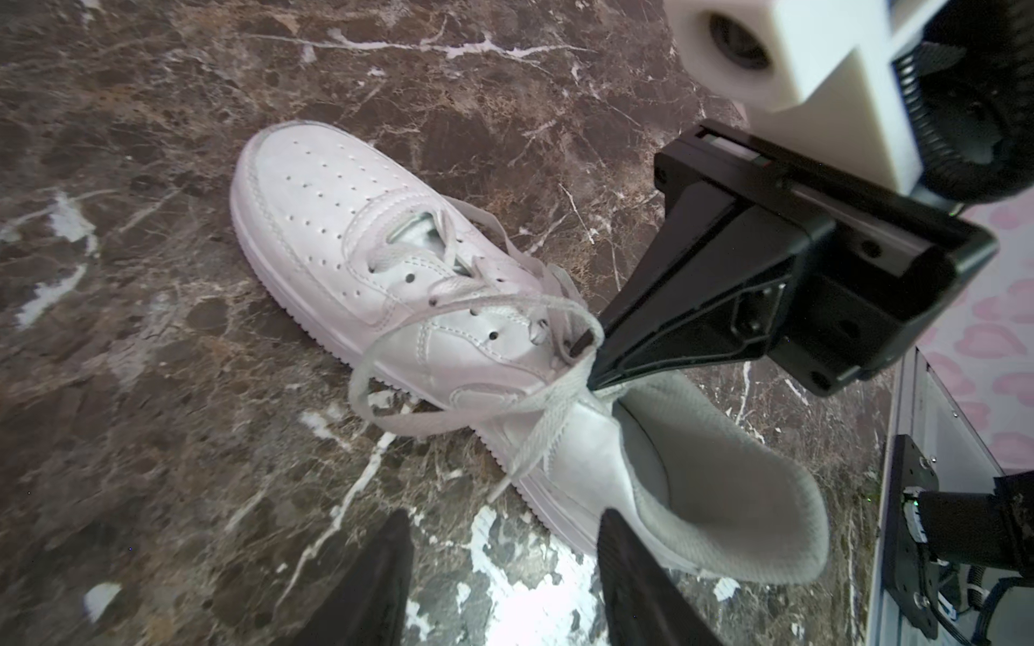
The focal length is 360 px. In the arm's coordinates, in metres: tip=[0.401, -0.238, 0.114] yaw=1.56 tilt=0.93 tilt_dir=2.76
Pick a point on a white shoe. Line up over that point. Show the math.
White shoe: at (450, 317)
Where the gripper would land: (406, 506)
Gap right in the picture ~ -0.008 m (as if seen from straight overhead; perspective puts the point's pixel right of the landing spot)
Gap up in the picture ~ 0.065 m
Picture right, in the arm's axes = (cos(yaw), sin(yaw)) = (cos(1.56), sin(1.56)) = (0.011, 1.000)
Picture up, in the arm's axes = (-sin(yaw), cos(yaw)) = (-1.000, 0.011)
Move = gap right * picture right + gap up * picture up = -0.008 * (0.011, 1.000) + 0.065 * (-1.000, 0.011) = (-0.065, -0.007) m
Target = tip + move = (0.401, -0.238) + (-0.065, -0.007) = (0.336, -0.245) m
Distance to move = sqrt((-0.065)**2 + (-0.007)**2) = 0.065 m
Lined up before the move (within 0.02 m)? 0.065 >= 0.02, so no
